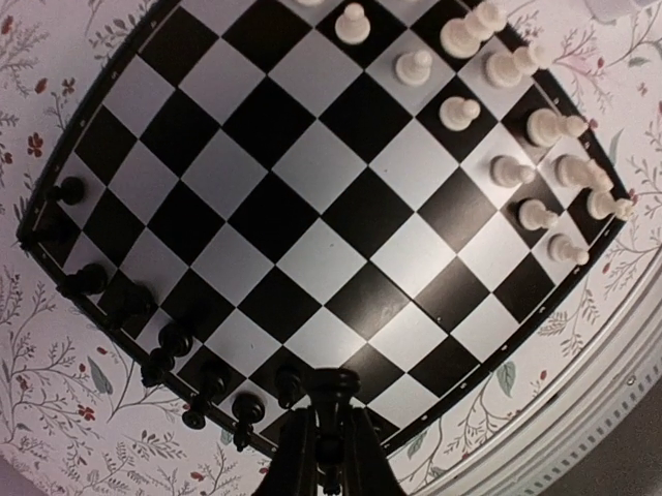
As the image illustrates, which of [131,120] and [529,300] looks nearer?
[131,120]

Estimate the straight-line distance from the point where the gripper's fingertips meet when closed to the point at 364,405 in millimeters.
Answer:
108

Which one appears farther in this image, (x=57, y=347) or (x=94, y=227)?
(x=57, y=347)

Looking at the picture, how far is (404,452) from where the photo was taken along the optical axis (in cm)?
22.2

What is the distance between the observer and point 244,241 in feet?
0.547

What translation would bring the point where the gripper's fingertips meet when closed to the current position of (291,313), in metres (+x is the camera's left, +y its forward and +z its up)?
(0.019, 0.082, 0.016)

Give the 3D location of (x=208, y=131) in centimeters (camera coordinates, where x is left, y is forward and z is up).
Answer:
(5.6, 15.4, 5.3)

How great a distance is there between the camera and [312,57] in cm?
14.6

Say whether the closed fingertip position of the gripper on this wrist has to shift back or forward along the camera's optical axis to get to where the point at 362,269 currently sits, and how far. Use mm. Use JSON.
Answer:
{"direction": "forward", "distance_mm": 77}

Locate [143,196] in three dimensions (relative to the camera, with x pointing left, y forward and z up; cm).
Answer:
(9.4, 16.1, 2.4)

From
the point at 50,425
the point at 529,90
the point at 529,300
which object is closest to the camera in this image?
the point at 529,90

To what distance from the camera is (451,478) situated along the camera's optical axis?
23.2cm

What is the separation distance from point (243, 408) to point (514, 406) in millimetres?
189

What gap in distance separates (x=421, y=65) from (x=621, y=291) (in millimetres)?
213

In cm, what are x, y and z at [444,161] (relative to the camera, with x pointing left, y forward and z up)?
(-5.5, 15.8, 3.9)

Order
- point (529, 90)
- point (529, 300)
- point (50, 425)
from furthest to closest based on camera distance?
point (50, 425), point (529, 300), point (529, 90)

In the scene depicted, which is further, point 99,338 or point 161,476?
point 161,476

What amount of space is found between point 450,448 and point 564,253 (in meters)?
0.164

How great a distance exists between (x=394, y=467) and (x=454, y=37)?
0.278 meters

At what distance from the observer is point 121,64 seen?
0.145 meters

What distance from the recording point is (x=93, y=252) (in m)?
0.168

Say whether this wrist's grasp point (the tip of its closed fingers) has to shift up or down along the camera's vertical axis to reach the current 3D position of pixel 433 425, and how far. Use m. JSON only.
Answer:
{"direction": "down", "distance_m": 0.075}

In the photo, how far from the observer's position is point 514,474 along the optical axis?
23.4cm

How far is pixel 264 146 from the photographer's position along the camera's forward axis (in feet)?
0.512

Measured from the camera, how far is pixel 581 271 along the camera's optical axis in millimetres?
173

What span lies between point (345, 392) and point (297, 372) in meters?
0.099

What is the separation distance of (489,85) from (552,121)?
0.036 metres
